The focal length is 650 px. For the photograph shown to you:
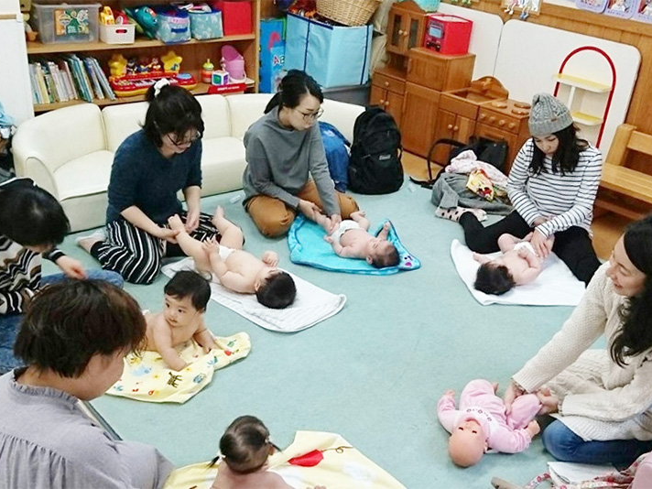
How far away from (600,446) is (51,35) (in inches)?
136

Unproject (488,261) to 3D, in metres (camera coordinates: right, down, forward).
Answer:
(0.79, 0.08, 3.11)

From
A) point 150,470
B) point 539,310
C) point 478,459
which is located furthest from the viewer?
point 539,310

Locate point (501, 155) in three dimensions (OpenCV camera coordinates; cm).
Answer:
(112, -57, 412)

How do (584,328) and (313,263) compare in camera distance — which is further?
(313,263)

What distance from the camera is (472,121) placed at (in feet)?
14.3

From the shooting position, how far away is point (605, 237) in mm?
3783

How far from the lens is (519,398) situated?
83.6 inches

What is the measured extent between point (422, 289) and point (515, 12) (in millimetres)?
2429

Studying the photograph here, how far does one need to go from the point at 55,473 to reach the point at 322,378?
1306 millimetres

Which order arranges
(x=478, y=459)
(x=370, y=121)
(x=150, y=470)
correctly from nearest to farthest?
1. (x=150, y=470)
2. (x=478, y=459)
3. (x=370, y=121)

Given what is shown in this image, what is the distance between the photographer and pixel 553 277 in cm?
312

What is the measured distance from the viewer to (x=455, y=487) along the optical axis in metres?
1.92

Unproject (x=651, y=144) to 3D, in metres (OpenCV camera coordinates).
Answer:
(1.92, -0.59, 3.78)

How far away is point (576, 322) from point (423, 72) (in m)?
2.99

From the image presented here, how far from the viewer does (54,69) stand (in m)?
3.70

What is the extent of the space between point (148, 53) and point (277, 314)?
2.42 metres

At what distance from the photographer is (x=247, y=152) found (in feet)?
10.7

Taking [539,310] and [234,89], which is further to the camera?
[234,89]

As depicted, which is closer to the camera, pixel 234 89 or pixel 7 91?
pixel 7 91

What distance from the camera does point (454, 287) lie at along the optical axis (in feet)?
9.88

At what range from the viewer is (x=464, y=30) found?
460cm

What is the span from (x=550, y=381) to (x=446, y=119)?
269cm
